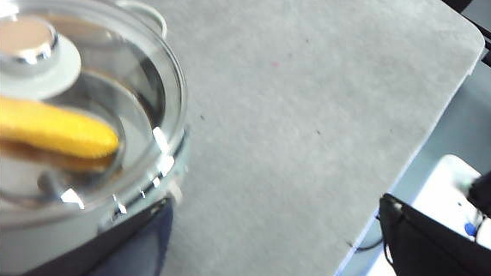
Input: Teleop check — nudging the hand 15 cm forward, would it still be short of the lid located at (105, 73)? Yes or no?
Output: Yes
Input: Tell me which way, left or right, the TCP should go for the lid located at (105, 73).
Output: Left
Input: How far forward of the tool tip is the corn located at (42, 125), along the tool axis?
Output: 0.179 m
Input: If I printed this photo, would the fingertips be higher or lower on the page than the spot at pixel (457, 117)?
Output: Lower
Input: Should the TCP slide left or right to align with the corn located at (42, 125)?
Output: Left
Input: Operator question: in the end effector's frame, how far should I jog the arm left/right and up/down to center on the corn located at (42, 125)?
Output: Left: 0.187 m, down: 0.034 m
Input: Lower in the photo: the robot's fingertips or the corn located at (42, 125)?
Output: The robot's fingertips
